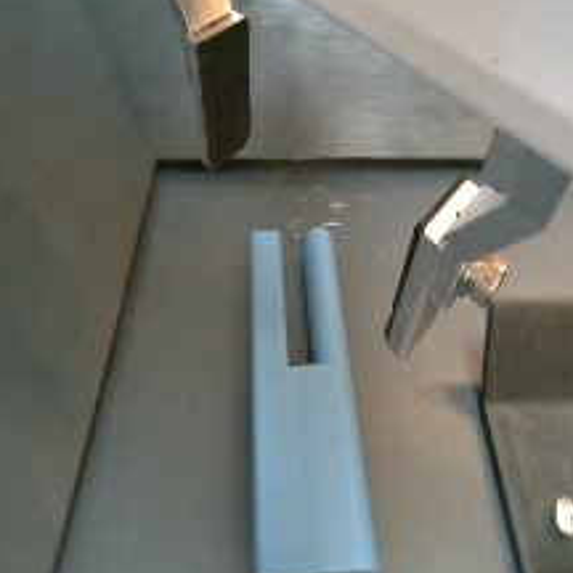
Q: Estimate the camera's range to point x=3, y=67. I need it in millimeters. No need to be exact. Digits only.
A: 234
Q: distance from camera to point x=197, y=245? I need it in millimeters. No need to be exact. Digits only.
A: 283
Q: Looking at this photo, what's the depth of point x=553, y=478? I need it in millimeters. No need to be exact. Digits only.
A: 198
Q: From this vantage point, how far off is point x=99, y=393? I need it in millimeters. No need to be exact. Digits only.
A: 227
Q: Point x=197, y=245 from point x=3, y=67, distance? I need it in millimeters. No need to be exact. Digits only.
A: 132
